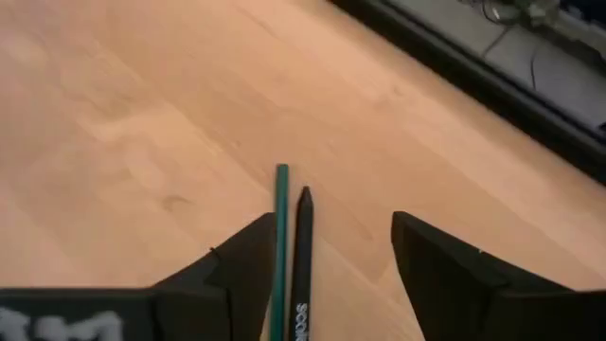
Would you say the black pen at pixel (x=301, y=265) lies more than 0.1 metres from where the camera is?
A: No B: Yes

B

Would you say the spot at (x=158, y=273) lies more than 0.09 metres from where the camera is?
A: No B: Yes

B

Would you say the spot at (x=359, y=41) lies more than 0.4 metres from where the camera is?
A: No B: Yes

A

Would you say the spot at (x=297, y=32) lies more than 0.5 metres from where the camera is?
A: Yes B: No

B

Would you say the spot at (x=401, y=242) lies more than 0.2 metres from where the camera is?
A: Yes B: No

B

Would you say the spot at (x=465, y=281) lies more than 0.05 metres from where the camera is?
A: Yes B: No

A

